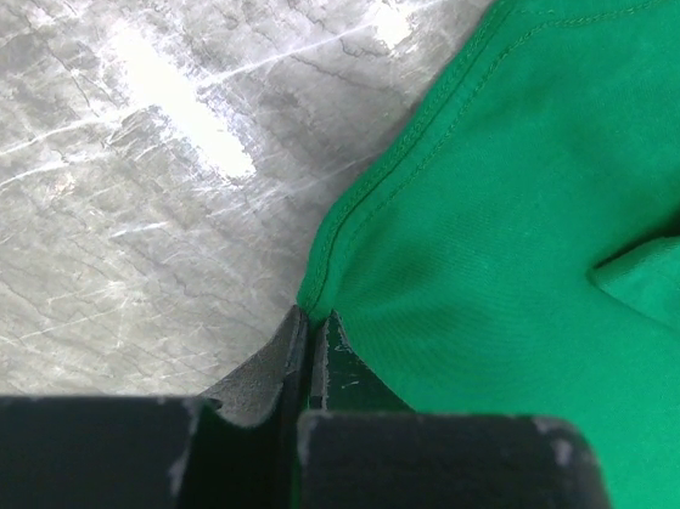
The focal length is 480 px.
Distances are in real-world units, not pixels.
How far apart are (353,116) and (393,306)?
0.214ft

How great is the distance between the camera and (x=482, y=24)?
0.132 m

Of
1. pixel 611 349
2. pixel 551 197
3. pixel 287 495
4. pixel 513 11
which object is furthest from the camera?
pixel 611 349

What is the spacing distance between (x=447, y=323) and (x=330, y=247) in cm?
5.2

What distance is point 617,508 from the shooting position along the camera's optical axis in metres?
0.216

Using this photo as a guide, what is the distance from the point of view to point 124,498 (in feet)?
0.096

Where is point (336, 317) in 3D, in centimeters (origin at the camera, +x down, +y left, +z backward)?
(1.8, 0.1, -13.2)

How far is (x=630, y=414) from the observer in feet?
0.632

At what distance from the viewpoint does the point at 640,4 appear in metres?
0.130

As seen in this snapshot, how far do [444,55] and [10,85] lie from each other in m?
0.126

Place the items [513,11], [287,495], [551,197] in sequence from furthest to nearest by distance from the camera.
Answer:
[551,197] → [513,11] → [287,495]

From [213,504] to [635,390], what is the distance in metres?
0.197

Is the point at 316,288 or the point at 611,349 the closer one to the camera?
the point at 316,288

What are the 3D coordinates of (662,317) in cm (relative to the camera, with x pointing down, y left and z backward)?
(2.3, -11.5, -16.9)

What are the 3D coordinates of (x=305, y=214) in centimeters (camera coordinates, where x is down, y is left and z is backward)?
(-1.3, 1.1, -15.5)

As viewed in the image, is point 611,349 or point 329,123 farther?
point 611,349

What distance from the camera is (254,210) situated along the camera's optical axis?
0.154 metres

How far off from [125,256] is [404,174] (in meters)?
0.096

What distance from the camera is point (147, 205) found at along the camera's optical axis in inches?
5.98

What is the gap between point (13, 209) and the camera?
0.151 metres

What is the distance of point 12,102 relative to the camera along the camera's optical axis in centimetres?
13.8

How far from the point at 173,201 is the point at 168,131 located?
0.071ft

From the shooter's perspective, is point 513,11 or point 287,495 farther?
point 513,11
